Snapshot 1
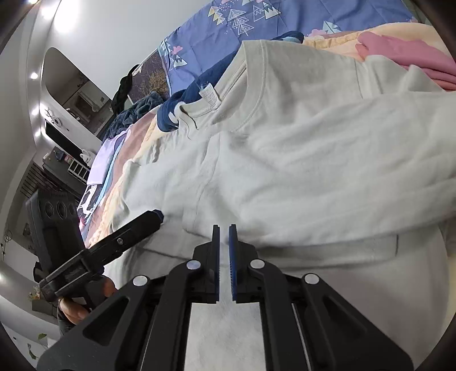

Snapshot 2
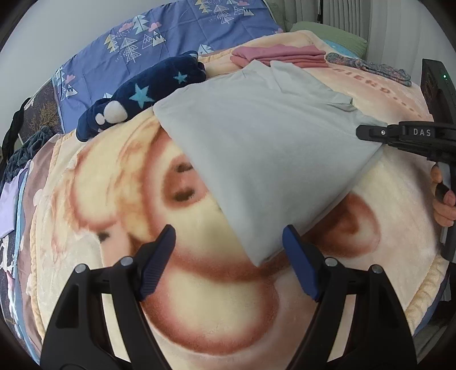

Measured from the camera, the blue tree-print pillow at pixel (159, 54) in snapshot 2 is 0.716 m away.
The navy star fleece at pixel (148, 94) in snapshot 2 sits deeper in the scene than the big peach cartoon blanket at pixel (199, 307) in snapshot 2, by 0.190 m.
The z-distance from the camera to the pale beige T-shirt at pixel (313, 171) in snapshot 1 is 0.111 m.
